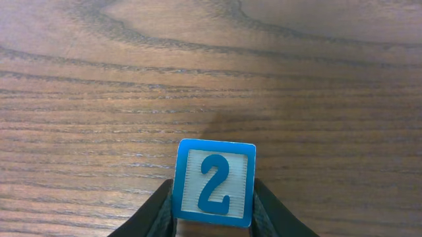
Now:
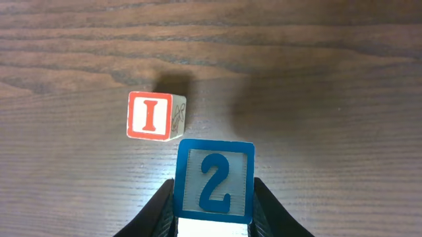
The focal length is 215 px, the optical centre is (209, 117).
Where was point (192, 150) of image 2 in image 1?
moved
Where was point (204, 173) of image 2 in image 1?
moved
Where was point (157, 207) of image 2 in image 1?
on the gripper
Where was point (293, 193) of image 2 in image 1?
out of view
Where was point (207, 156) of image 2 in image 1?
moved
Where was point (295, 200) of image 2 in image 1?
out of view
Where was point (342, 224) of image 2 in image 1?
out of view
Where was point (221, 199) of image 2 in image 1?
moved
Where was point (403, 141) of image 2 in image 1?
out of view
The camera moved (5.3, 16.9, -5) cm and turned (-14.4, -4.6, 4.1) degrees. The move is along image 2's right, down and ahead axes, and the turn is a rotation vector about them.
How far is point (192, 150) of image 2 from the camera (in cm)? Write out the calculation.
In image 1: it moved, so can't triangulate
Depth: about 8.2 cm
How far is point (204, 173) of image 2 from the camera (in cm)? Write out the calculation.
In image 1: it moved, so can't triangulate
Depth: about 8.1 cm
